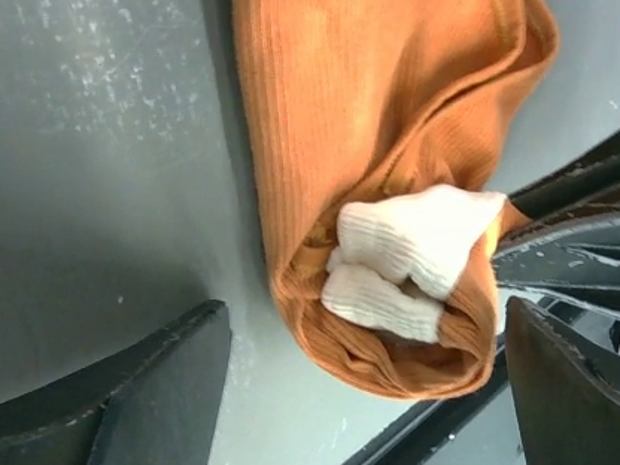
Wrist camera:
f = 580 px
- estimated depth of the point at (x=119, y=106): 0.120 metres
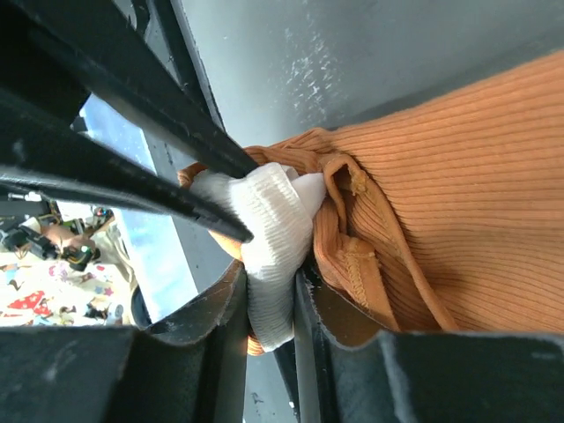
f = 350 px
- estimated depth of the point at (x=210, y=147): 0.095 metres
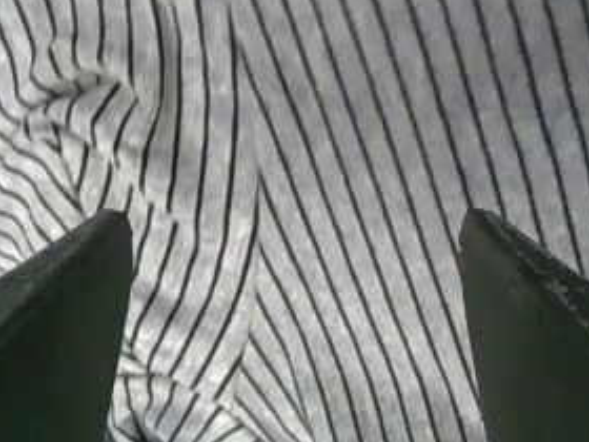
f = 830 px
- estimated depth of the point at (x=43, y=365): 0.101 metres
